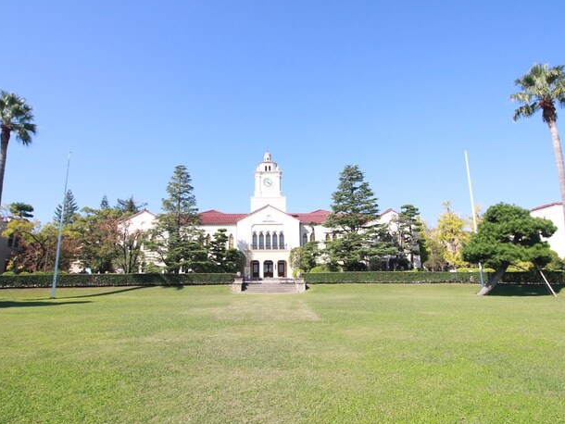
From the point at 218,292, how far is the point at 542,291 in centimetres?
2364

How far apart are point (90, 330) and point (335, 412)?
852cm

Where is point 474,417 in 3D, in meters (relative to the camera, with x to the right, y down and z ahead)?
(2.21, 2.38, 3.98)

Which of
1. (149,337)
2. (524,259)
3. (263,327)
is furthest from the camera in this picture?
(524,259)

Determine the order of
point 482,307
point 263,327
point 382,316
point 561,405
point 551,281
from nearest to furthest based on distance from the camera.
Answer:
point 561,405 < point 263,327 < point 382,316 < point 482,307 < point 551,281

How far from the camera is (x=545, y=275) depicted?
27.6 meters

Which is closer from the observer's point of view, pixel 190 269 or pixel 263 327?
pixel 263 327

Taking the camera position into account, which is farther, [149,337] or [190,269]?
[190,269]

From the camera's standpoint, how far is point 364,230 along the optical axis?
40179 millimetres

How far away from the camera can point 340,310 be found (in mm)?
14907

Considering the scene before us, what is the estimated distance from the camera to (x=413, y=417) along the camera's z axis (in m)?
4.01

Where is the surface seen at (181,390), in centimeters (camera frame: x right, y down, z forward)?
(-147, 258, 491)

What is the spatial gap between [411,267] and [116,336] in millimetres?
37590

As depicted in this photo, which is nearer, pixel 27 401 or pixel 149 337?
pixel 27 401

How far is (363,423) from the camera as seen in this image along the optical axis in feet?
12.6

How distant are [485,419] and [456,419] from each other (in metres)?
0.33

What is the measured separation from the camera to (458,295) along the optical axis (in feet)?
75.5

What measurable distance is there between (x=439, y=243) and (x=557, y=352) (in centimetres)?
3994

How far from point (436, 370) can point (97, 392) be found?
5.29m

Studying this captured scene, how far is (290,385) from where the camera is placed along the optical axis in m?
5.11

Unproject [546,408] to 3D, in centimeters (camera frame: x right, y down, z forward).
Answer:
(320, 240, 422)

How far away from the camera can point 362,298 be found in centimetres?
2133

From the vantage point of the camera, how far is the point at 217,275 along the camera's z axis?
32.7 meters
